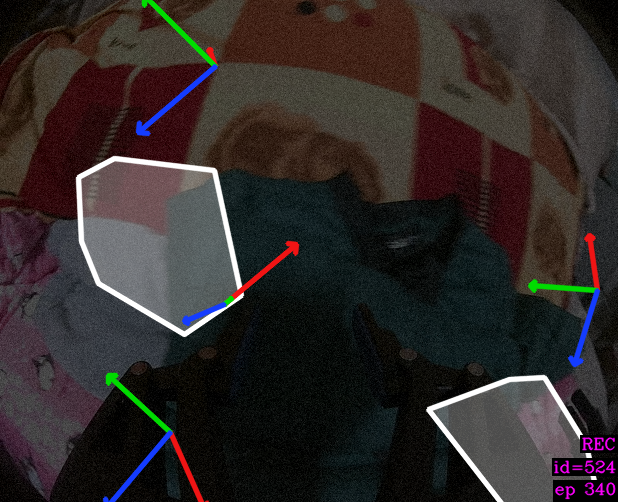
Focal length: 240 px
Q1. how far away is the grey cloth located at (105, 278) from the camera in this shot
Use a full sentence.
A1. From the look of it, the grey cloth located at (105, 278) is 186 mm from the camera.

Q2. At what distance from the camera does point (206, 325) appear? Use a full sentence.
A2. Seen from the camera, point (206, 325) lies at a depth of 168 mm.

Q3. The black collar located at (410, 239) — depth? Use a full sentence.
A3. The range from the camera to the black collar located at (410, 239) is 248 mm.

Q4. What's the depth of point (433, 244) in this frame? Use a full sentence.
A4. Point (433, 244) has a depth from the camera of 249 mm.

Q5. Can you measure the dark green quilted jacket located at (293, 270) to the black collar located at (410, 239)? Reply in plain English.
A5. Straight-line distance, the dark green quilted jacket located at (293, 270) to the black collar located at (410, 239): 135 mm.

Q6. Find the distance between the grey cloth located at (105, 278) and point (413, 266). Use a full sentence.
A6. distance from the grey cloth located at (105, 278) to point (413, 266) is roughly 336 mm

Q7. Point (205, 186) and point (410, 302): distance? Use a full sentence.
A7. A straight line from point (205, 186) to point (410, 302) would be 239 mm long.

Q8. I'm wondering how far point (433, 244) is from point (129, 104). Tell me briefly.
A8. Straight-line distance, point (129, 104) to point (433, 244): 441 mm.

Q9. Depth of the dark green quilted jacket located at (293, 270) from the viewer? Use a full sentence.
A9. The camera sees the dark green quilted jacket located at (293, 270) at a depth of 214 mm.

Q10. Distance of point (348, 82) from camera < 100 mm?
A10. No

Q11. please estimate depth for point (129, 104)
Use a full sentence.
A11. In camera coordinates, point (129, 104) has a depth of 215 mm.

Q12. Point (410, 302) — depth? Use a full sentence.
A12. From the lens, point (410, 302) is about 227 mm away.

